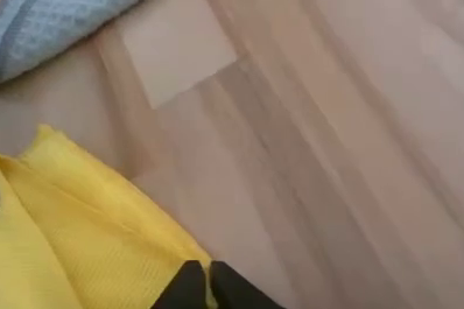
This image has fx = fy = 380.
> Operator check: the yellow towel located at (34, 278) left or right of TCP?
left
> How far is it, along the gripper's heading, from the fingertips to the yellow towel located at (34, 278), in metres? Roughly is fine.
0.02 metres
